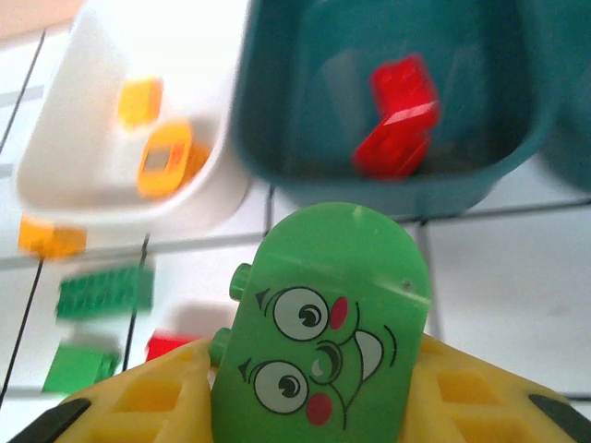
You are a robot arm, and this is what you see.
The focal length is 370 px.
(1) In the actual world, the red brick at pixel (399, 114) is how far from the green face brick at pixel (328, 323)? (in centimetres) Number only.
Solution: 19.8
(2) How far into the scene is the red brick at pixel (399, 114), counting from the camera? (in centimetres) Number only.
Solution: 23.5
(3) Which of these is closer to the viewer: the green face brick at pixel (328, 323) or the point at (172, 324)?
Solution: green face brick at pixel (328, 323)
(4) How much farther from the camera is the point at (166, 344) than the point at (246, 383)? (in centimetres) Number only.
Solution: 13.8
